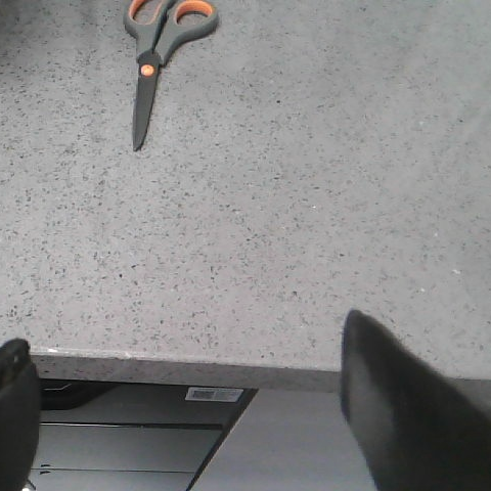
- Measure the gap from the fingertips to the scissors. Give it in cm.
= 36.4
